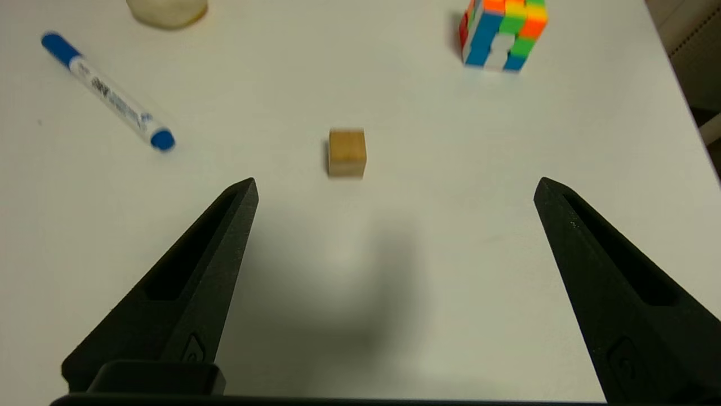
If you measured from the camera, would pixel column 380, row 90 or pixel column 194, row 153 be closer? pixel column 194, row 153
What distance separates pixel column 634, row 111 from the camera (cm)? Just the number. 33.7
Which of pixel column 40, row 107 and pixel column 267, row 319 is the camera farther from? pixel column 40, row 107
